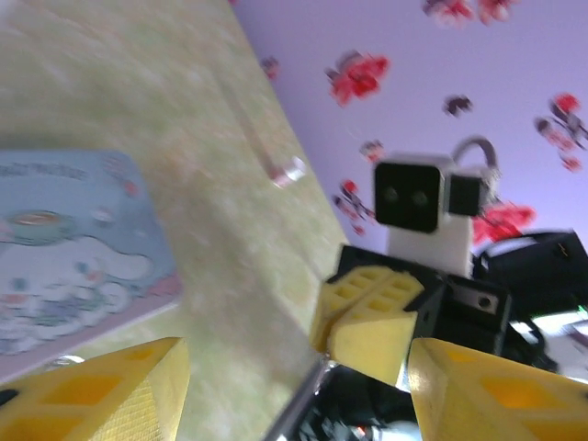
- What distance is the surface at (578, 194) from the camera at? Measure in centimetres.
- Roughly 57.1 centimetres
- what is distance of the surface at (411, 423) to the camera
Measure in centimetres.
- Roughly 37.8 centimetres
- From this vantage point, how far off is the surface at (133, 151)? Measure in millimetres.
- Roughly 386 millimetres
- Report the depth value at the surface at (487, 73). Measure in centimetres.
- Roughly 57.6 centimetres
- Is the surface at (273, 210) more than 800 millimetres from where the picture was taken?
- Nope
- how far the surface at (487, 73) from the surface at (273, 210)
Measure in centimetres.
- Roughly 41.0 centimetres
